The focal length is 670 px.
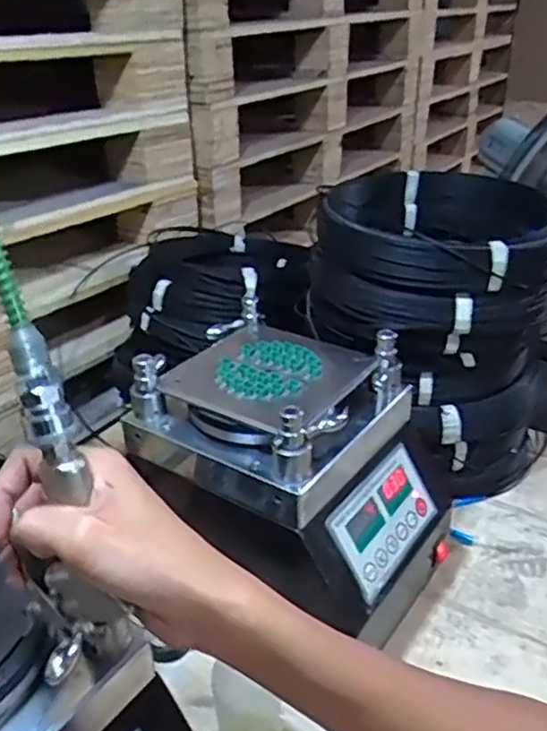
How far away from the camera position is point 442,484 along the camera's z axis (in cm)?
89.1

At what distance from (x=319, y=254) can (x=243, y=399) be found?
0.921 ft

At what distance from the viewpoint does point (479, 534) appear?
871 mm

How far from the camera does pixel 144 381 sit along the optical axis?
0.665m

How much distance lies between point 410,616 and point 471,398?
0.293m

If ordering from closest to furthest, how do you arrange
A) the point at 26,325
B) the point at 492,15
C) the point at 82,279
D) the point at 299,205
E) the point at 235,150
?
1. the point at 26,325
2. the point at 82,279
3. the point at 235,150
4. the point at 299,205
5. the point at 492,15

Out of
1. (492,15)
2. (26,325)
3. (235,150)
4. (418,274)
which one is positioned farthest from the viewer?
(492,15)

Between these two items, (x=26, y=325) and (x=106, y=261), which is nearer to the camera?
(x=26, y=325)

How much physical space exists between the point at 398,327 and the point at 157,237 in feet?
1.589

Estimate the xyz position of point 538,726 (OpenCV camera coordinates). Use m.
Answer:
(0.137, 0.187, 0.350)

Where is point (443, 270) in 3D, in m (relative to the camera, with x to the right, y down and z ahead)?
(0.186, -0.104, 0.744)

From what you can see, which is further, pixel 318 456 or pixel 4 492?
pixel 318 456

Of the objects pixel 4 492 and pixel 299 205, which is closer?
pixel 4 492

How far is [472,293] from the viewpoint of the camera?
75.4 centimetres

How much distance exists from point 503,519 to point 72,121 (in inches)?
32.86

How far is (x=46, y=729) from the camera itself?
0.393 m

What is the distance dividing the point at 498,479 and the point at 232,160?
30.21 inches

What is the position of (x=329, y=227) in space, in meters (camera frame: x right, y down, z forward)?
(0.067, -0.166, 0.815)

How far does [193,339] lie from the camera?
0.986m

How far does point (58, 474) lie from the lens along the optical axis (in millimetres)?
327

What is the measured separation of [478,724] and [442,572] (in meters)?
0.477

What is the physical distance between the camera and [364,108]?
191.0cm

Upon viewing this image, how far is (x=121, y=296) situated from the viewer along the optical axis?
1110 millimetres
